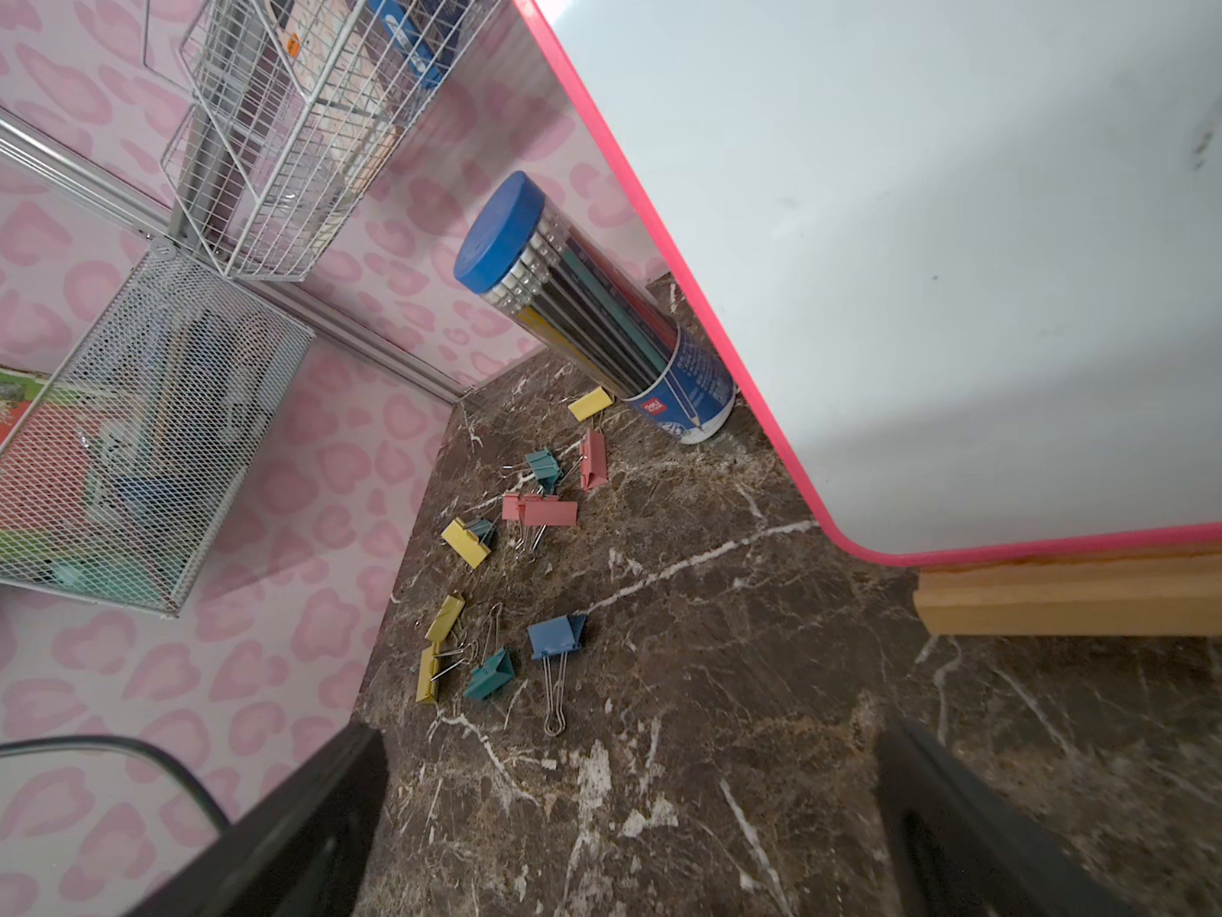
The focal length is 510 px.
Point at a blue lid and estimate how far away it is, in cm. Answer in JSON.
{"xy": [497, 240], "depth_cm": 26.7}
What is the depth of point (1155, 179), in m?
0.112
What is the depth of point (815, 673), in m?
0.268
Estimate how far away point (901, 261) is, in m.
0.143
